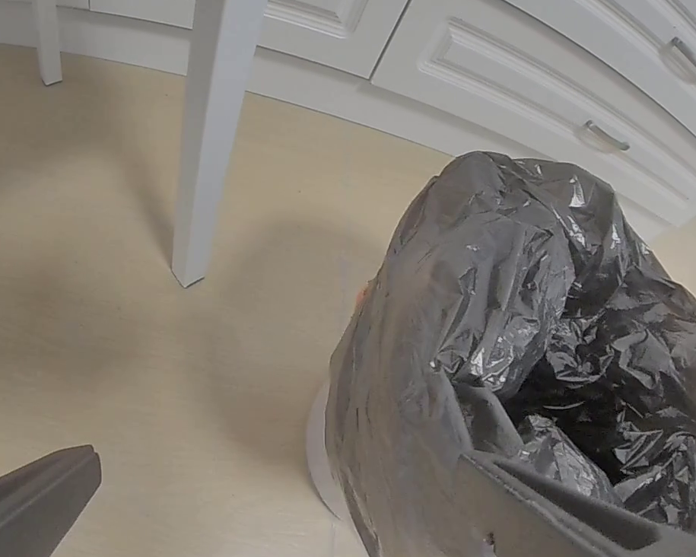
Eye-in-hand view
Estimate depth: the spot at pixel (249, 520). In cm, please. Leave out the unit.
29.7
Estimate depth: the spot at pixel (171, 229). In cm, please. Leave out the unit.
39.0
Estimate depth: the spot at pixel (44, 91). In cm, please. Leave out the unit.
40.1
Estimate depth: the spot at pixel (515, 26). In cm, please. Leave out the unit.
44.2
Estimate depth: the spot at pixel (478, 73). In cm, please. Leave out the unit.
50.9
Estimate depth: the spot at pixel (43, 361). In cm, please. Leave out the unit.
27.7
